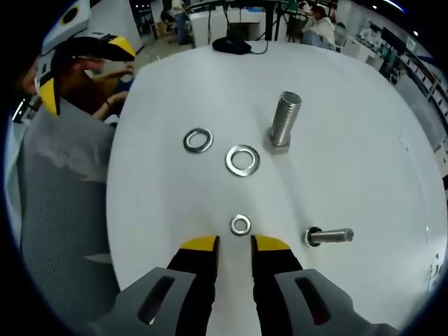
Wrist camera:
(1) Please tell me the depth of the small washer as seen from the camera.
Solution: The depth is 12.9cm.
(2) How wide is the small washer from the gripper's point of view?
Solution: I'd estimate 1.9cm.
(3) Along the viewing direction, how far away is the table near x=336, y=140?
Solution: Around 16.0cm.
